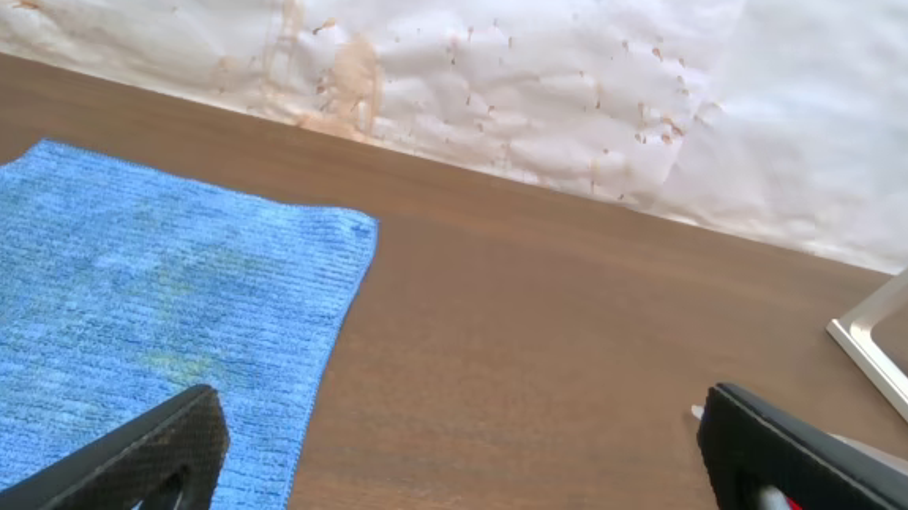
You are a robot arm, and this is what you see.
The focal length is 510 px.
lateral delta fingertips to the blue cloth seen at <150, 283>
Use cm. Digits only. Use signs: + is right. -20.8
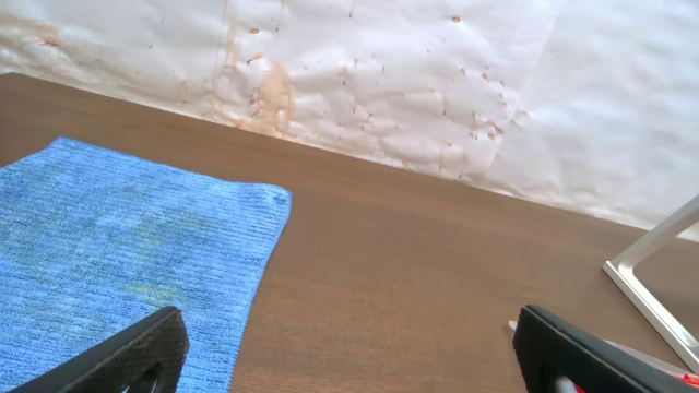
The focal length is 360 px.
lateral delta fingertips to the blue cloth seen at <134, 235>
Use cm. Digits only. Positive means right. -20.9
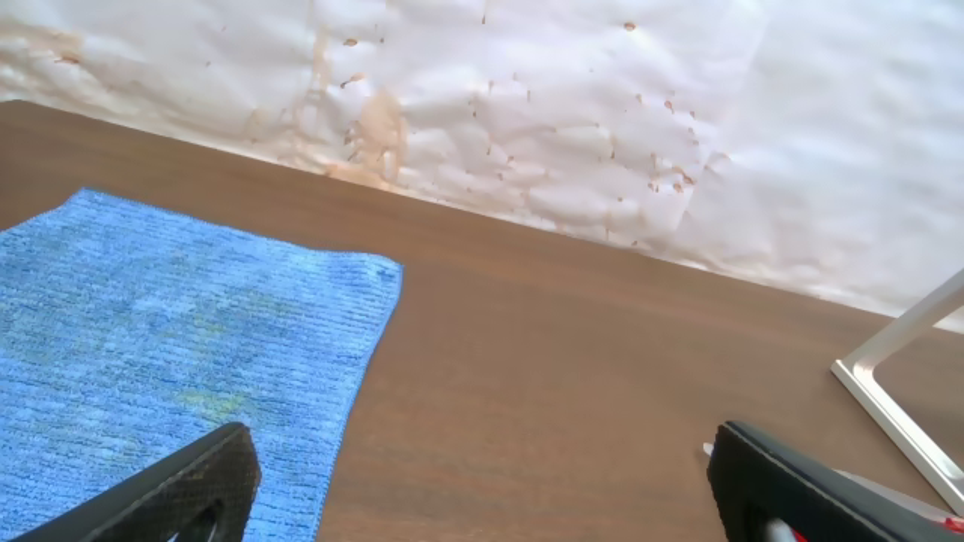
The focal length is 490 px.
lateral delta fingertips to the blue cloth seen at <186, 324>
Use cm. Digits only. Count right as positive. -20.9
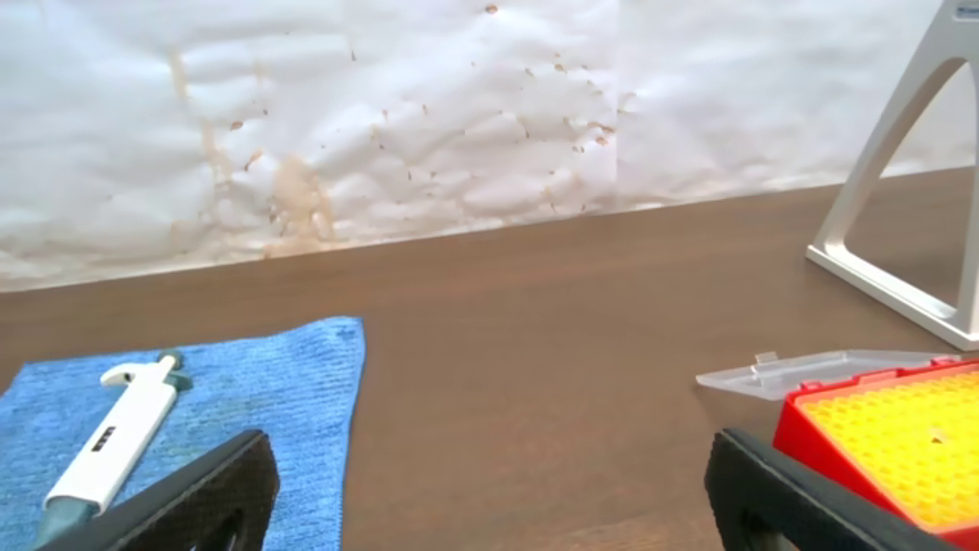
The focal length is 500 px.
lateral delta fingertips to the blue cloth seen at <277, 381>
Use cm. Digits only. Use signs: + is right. -17.5
